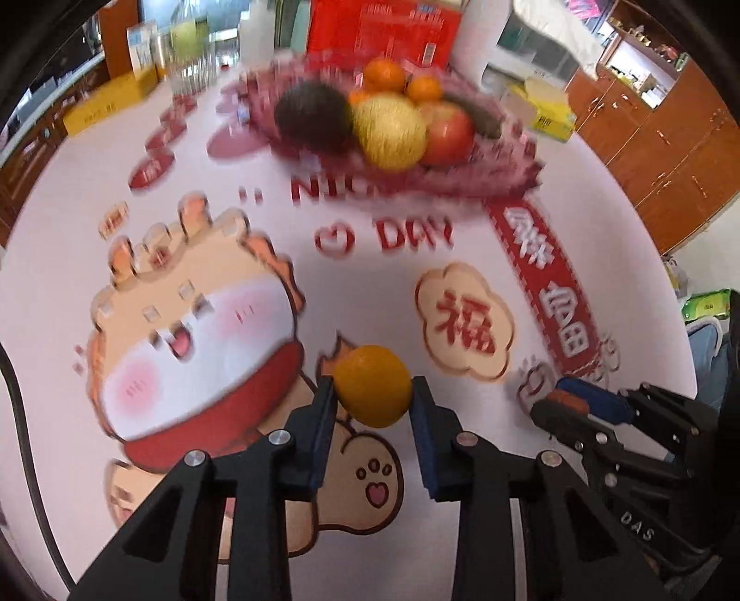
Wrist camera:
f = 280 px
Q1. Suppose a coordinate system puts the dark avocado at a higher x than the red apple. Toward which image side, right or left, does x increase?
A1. left

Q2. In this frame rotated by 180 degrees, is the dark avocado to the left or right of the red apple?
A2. right

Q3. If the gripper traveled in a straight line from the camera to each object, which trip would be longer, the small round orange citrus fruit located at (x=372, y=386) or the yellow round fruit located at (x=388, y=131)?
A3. the yellow round fruit

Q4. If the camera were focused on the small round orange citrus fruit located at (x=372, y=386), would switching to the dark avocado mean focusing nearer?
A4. no

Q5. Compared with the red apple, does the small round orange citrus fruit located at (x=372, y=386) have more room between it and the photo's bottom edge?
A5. no

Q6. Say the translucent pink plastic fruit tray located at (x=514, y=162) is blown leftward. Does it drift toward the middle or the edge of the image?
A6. the middle

